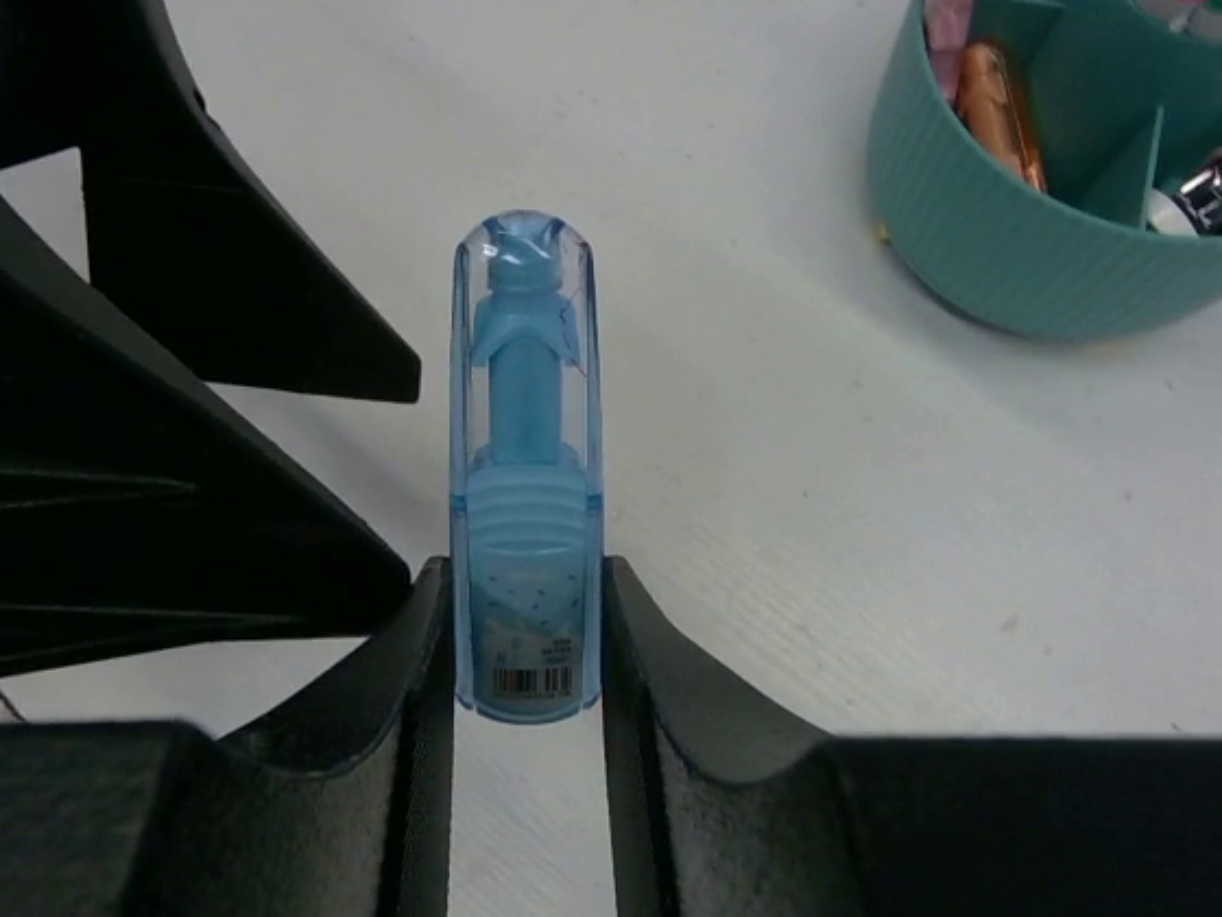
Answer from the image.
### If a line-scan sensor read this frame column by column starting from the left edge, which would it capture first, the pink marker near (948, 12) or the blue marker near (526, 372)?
the blue marker

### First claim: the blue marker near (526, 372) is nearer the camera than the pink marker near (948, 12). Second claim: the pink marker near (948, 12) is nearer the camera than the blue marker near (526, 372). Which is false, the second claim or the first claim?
the second claim

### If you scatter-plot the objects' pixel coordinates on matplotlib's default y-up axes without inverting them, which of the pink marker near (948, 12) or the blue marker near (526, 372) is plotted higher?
the blue marker

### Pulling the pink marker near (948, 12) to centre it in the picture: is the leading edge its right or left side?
left

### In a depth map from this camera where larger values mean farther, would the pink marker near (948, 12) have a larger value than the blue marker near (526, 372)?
yes

